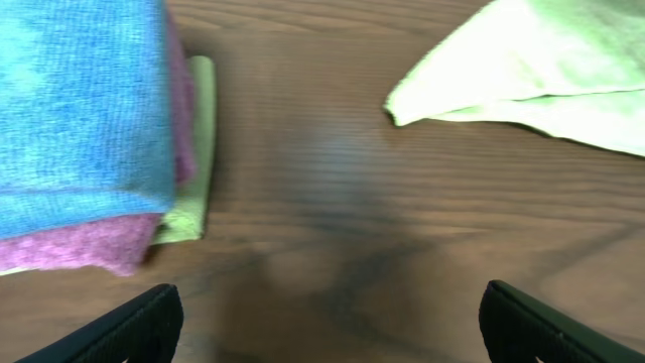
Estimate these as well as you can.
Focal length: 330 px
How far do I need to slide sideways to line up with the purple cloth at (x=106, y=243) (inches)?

left by 3.7 inches

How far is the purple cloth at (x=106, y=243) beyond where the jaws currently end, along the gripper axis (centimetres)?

4.2 centimetres

